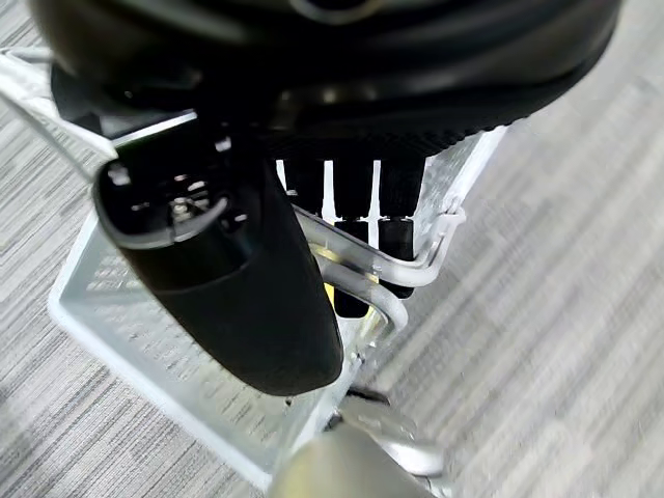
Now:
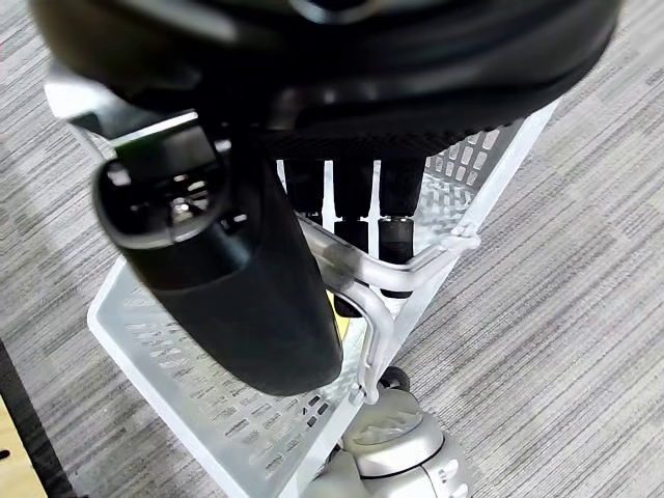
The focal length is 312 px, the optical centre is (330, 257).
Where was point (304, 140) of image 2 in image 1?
on the gripper
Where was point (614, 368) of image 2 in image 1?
[500, 370]
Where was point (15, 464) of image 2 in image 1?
out of view
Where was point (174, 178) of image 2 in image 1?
on the gripper
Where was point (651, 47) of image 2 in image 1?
hidden
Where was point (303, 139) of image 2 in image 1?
on the gripper
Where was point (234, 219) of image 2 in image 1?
on the gripper
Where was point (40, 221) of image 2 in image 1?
out of view
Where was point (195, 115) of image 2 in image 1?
on the gripper
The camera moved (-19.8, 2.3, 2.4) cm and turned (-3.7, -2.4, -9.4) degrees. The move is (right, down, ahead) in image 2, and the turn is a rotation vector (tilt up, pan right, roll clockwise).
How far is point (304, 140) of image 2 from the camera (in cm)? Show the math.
In image 1: it moves with the camera, so can't triangulate
Depth by eye ≈ 6.5 cm
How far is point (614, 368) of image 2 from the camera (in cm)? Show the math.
In image 1: (500, 370)
Lens distortion: small
Corrected for the turn = (500, 370) rotated by (3.7, 2.4, 9.4) degrees = (494, 377)
Shift in x = 494 − 614 = -120 px
Pixels from centre = 494 − 330 = 164 px
Depth = (focal length × move right − pixels from centre × move ahead) / shift = (312 × (-19.8) − 164 × 2.4) / (-120) = (-6177.6 − 393.6) / (-120) = -6571.2 / (-120) = 54.8 cm
